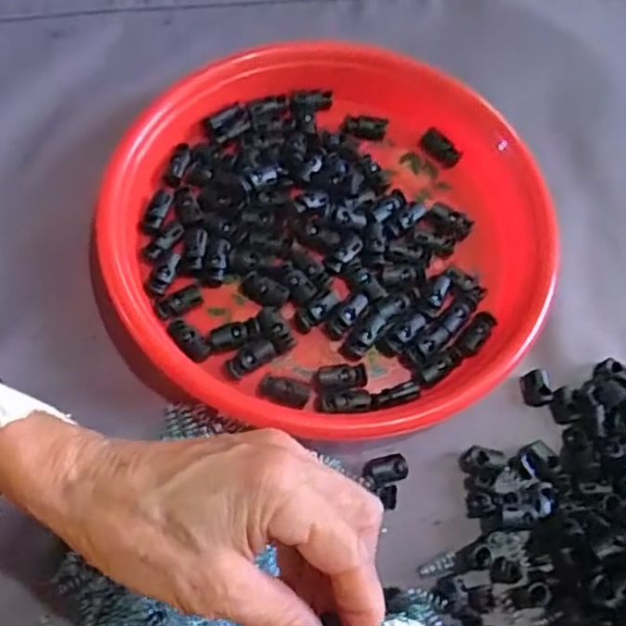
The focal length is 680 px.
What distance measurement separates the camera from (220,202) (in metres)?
0.420

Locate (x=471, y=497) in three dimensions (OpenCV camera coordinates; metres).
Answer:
(0.085, 0.100, 0.365)

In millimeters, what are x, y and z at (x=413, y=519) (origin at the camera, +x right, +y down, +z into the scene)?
(54, 110, 355)

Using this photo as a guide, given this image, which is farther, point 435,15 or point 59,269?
point 435,15

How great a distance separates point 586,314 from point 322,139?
195mm

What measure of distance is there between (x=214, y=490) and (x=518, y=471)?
8.46 inches

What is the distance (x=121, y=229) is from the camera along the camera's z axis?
381mm

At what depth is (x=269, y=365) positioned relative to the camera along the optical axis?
37.9cm

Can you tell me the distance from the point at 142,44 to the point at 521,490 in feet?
1.249

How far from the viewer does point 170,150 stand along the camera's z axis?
0.437 m

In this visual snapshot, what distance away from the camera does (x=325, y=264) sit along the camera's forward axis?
406 mm

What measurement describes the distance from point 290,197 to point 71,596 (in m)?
0.257

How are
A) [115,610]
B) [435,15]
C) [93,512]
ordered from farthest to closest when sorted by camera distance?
[435,15] > [115,610] > [93,512]

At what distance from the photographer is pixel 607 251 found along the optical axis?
1.485 feet

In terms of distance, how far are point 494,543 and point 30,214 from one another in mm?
343

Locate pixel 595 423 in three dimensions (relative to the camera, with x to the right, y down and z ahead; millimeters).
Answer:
(154, 62, 382)

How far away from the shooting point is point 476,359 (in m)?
0.388

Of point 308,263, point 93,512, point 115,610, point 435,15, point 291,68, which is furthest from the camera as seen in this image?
point 435,15

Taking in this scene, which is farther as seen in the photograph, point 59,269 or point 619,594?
point 59,269

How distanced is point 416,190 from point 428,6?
157mm

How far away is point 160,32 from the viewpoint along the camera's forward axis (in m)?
0.496

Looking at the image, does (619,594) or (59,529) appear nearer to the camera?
(59,529)

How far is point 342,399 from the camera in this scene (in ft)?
1.216
